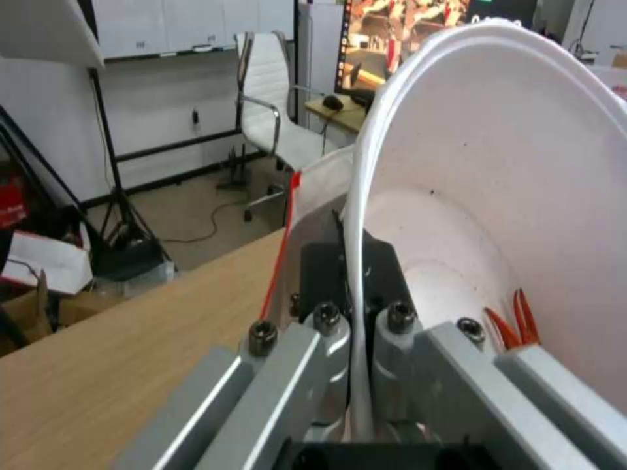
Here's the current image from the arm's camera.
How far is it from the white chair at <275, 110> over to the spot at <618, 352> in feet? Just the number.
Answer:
6.1
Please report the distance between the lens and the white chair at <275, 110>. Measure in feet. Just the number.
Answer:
6.2
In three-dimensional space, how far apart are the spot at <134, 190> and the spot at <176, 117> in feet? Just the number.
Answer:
1.8
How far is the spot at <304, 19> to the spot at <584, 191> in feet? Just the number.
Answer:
10.2
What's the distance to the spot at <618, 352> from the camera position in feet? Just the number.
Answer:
0.6
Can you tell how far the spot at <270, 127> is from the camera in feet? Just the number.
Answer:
6.8
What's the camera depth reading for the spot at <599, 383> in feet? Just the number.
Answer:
0.6
